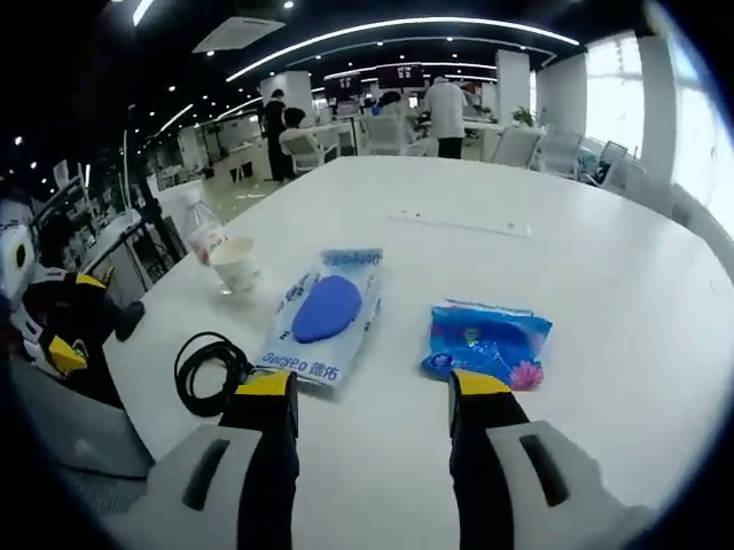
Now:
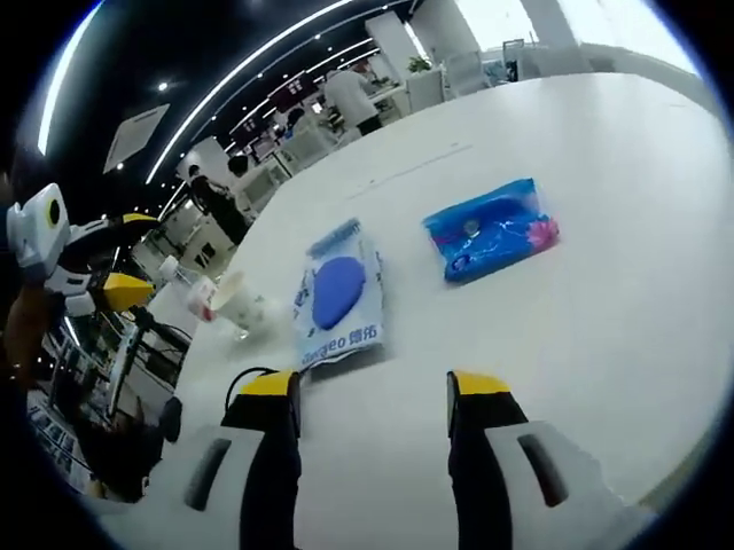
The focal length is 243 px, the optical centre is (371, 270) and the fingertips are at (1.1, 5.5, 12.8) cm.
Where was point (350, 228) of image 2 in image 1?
[370, 256]
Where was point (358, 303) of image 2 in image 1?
[337, 336]
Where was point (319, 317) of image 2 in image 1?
[297, 326]
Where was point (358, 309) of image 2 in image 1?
[333, 344]
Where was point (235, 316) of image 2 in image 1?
[227, 278]
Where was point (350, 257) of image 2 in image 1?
[355, 286]
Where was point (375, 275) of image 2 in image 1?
[365, 323]
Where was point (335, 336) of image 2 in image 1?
[301, 355]
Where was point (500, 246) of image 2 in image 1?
[483, 367]
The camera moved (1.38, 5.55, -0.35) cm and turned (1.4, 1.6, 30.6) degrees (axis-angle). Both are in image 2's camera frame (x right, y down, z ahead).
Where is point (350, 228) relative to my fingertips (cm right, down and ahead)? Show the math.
Same point in image 1: (370, 256)
Lens distortion: small
With the camera's turn undone = (370, 256) rotated by (-1.4, -1.6, -30.6) degrees = (358, 266)
Shift in y = 266 - 228 = 38 px
Pixels from centre = 266 - 270 = -4 px
Depth = (focal length * move down - pixels from centre * move ahead) / shift = (243 * 5.55 - (-4) * (-0.35)) / 38 = (1348.65 - 1.4) / 38 = 1347.25 / 38 = 35.5 cm
Right of the camera ~ -3.1 cm
Down from the camera ~ -6.3 cm
From the fingertips = (right, down, depth) - fingertips = (-3.1, -6.3, 35.5) - (1.1, 5.5, 12.8) = (-4.2, -11.8, 22.7) cm
Between the fingers? no
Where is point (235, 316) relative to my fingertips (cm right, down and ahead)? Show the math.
Same point in image 1: (227, 278)
Lens distortion: too large to triangulate
Depth by eye ~ 28.6 cm
Right of the camera ~ -18.2 cm
Down from the camera ~ 6.2 cm
From the fingertips = (right, down, depth) - fingertips = (-18.2, 6.2, 28.6) - (1.1, 5.5, 12.8) = (-19.3, 0.7, 15.8) cm
Between the fingers? no
